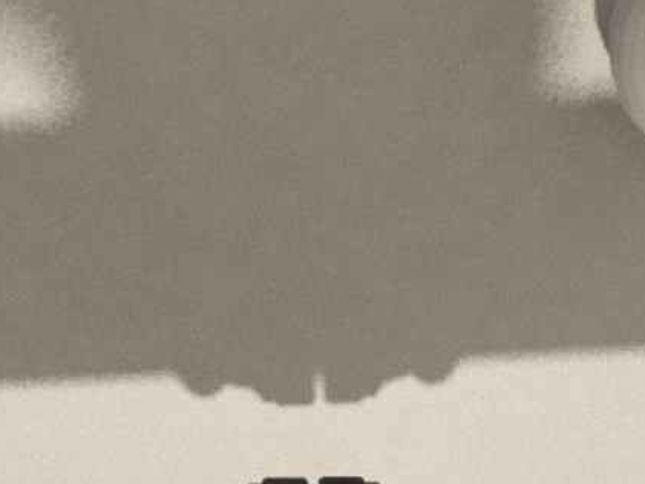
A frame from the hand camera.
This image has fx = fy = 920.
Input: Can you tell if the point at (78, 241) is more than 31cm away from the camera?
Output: No
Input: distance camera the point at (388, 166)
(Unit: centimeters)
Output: 18cm from the camera.
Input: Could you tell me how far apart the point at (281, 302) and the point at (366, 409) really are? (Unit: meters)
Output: Around 0.03m, point to point.
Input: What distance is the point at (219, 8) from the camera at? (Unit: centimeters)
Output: Around 17cm.
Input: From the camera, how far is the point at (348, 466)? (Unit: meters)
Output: That's 0.20m.
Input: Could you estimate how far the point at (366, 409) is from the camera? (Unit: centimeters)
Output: Looks like 20cm.
